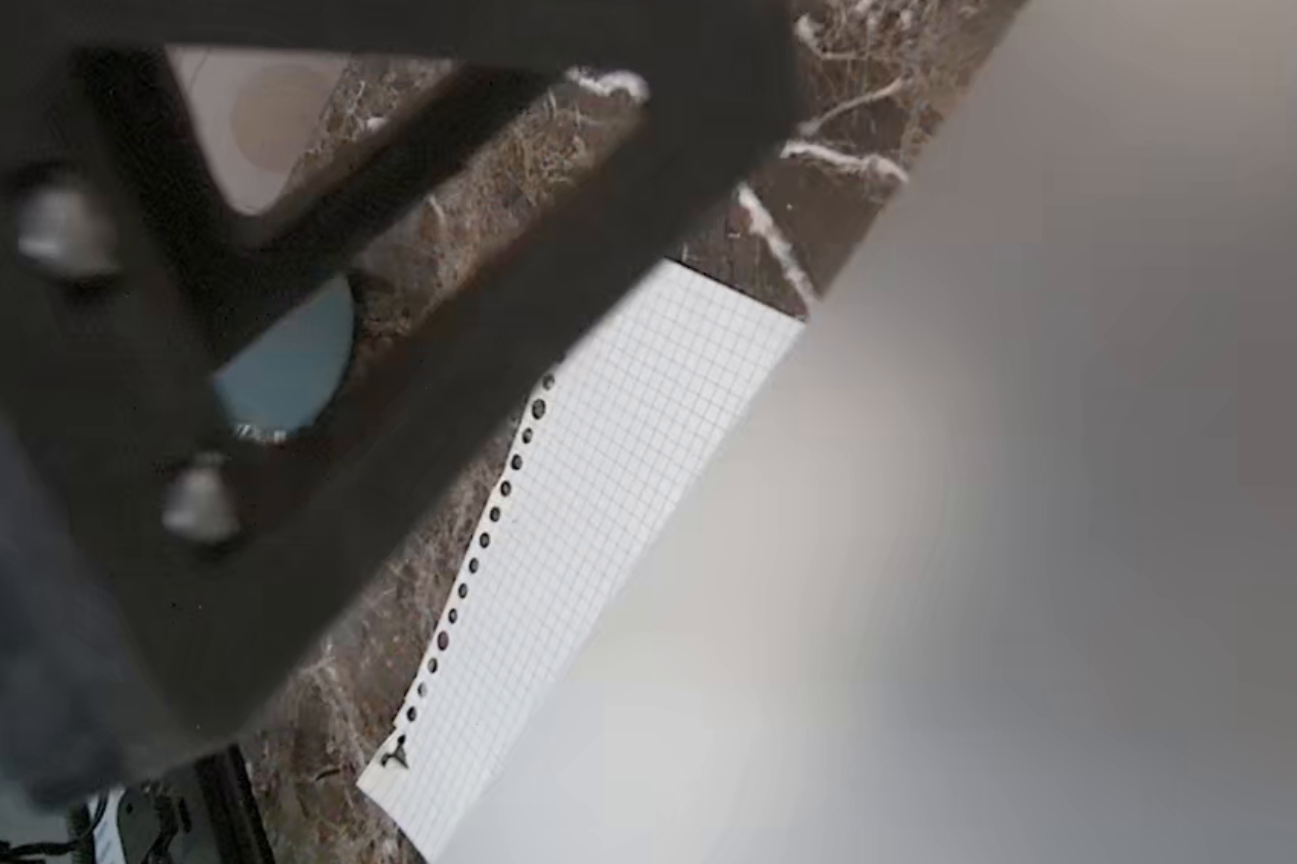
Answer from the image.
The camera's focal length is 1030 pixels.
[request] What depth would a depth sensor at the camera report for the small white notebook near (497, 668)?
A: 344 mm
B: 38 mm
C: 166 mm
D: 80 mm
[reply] A
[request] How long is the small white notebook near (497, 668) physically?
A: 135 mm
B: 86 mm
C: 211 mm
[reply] C
